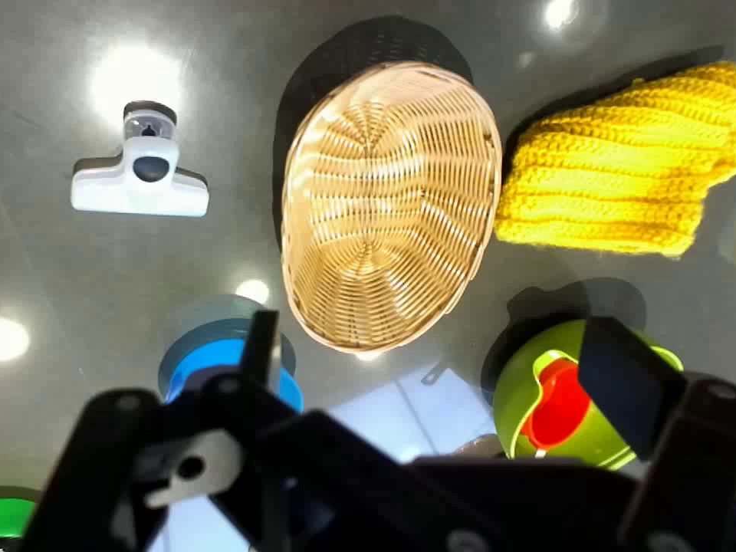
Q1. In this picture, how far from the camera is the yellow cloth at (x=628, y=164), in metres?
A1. 0.445 meters

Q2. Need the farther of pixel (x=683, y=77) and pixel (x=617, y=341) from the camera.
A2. Pixel (x=683, y=77)

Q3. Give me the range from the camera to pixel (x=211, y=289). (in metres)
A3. 0.439 meters

